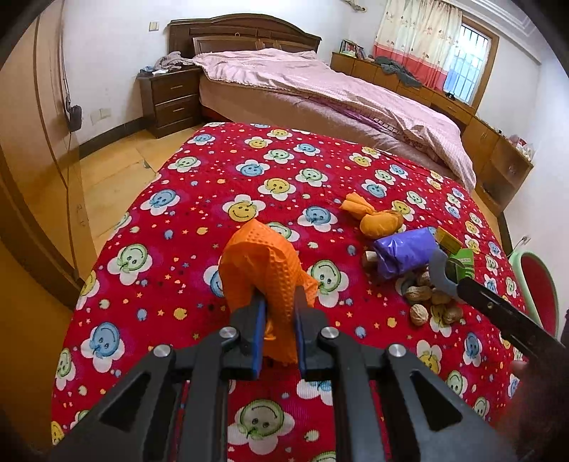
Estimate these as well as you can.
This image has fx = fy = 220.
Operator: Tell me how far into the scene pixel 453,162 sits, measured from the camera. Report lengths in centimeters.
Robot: ~63.1 centimeters
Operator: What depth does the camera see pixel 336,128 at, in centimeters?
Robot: ~88.7 centimeters
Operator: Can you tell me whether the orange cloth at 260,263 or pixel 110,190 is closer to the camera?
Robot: the orange cloth at 260,263
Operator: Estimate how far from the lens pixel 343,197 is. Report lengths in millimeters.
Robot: ~245 millimeters
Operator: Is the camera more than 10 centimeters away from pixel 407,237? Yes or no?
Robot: yes
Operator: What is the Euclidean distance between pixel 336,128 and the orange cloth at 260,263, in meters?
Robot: ~0.965 meters
